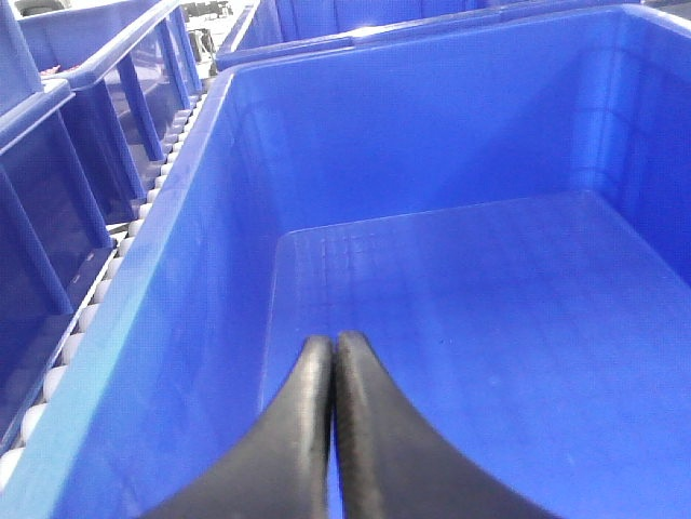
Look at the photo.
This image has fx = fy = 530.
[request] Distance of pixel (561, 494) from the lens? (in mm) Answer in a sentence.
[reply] Pixel (561, 494) has a depth from the camera of 269 mm.
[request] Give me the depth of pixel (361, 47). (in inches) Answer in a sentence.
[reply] From the viewpoint of this photo, pixel (361, 47) is 16.7 in away.
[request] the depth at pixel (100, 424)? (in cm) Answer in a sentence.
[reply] The camera sees pixel (100, 424) at a depth of 15.4 cm.
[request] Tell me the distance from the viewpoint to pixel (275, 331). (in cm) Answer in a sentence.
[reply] Relative to the camera, pixel (275, 331) sits at a depth of 39.5 cm.
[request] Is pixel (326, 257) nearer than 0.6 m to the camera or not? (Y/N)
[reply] Y.
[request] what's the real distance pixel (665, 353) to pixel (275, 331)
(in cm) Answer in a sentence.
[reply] A straight line from pixel (665, 353) to pixel (275, 331) would be 25.2 cm long.
